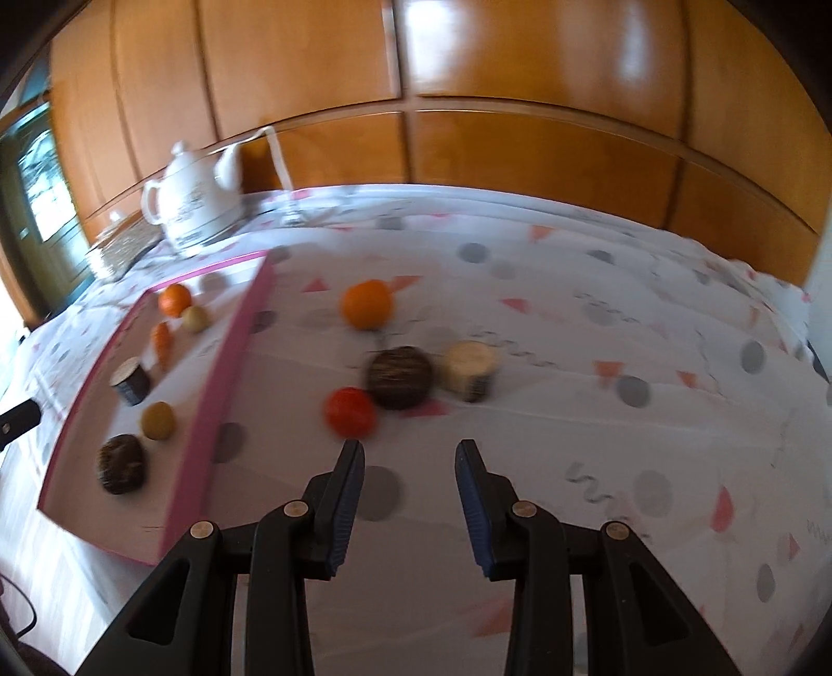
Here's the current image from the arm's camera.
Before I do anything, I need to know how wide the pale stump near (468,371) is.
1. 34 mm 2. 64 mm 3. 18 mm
1.
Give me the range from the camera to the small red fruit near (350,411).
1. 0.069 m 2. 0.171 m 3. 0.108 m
2.
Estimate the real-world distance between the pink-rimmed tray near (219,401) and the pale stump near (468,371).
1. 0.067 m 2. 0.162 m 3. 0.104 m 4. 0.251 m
2.
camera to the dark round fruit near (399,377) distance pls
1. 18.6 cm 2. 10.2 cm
1.
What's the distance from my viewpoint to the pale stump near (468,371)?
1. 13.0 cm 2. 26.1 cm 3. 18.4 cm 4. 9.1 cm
3.
